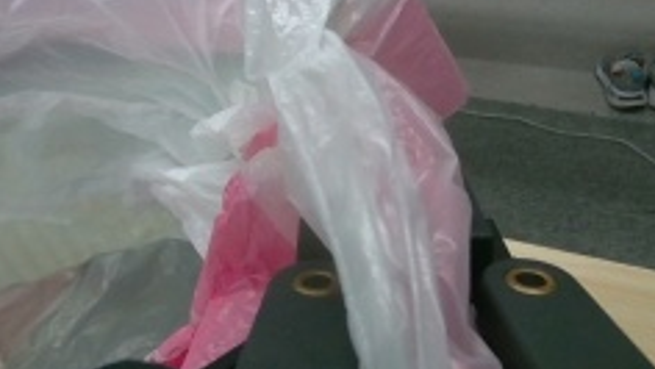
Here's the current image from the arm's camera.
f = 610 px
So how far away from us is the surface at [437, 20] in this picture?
About 203.3 cm from the camera.
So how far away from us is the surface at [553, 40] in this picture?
About 186.9 cm from the camera.
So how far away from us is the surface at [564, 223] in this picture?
About 134.5 cm from the camera.
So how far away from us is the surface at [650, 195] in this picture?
About 137.2 cm from the camera.
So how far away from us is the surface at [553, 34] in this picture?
About 188.5 cm from the camera.
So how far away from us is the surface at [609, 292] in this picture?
About 47.6 cm from the camera.
